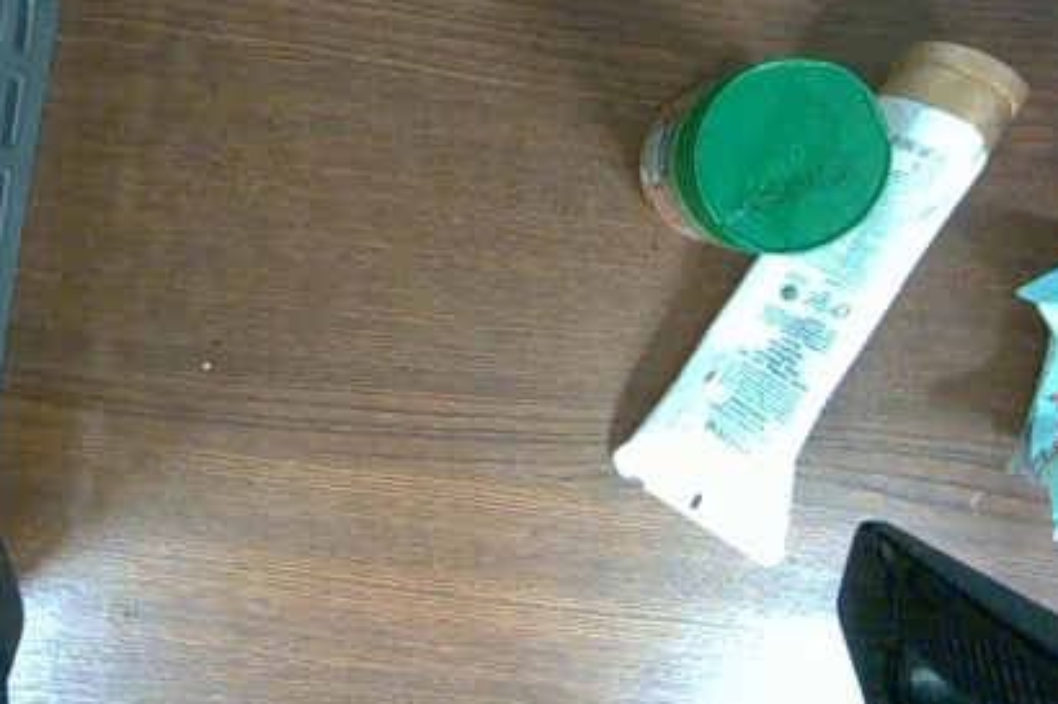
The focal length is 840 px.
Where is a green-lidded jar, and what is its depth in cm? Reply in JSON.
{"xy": [770, 148], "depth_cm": 27.6}
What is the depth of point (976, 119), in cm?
30.8
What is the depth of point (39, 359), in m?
0.374
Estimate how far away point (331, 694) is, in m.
0.389
